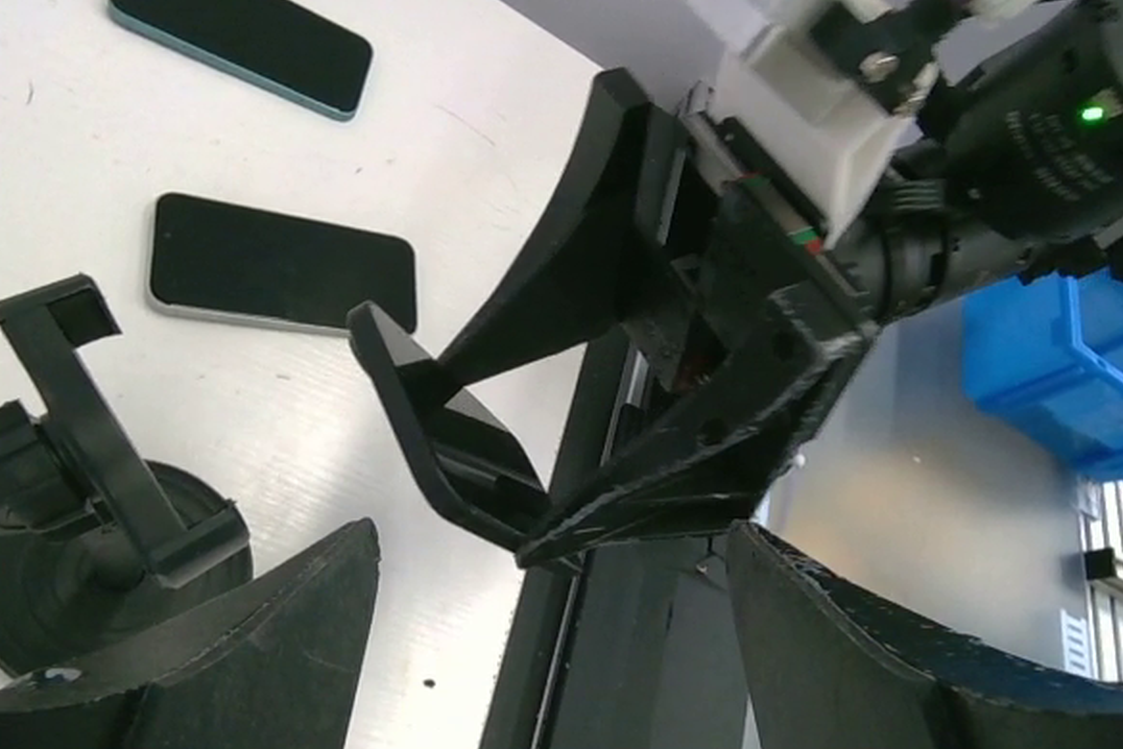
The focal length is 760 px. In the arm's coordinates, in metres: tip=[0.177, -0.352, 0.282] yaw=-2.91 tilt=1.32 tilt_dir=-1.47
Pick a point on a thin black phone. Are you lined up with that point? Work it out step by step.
Thin black phone: pixel (240, 265)
Going straight down, the gripper lands at: (299, 674)
Gap right in the picture ~ -0.062 m
Gap up in the picture ~ 0.213 m
Picture right, in the arm's axes = (cos(yaw), sin(yaw)) = (cos(-2.91), sin(-2.91)) = (-0.973, -0.230)
Picture up, in the arm's axes = (-sin(yaw), cos(yaw)) = (0.230, -0.973)
Move = gap right * picture right + gap up * picture up = -0.062 * (-0.973, -0.230) + 0.213 * (0.230, -0.973) = (0.109, -0.193) m
New position = tip + move = (0.177, -0.352) + (0.109, -0.193) = (0.286, -0.545) m
Distance to move = sqrt(0.109**2 + (-0.193)**2) = 0.222 m
Lined up (within 0.02 m)? 0.222 >= 0.02, so no
